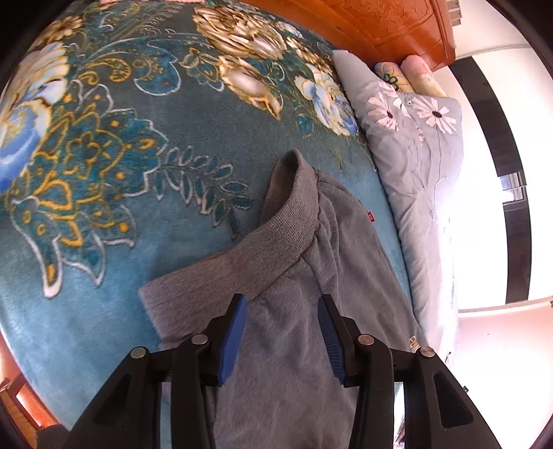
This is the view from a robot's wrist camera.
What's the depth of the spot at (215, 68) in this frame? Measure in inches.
Approximately 7.9 inches.
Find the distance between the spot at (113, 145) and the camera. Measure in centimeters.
Approximately 12.3 centimeters.
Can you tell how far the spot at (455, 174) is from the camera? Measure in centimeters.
Approximately 75.2 centimeters.
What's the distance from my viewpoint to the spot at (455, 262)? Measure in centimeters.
Approximately 110.1 centimeters.
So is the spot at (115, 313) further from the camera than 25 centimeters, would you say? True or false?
False.
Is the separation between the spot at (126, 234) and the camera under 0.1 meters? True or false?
False.
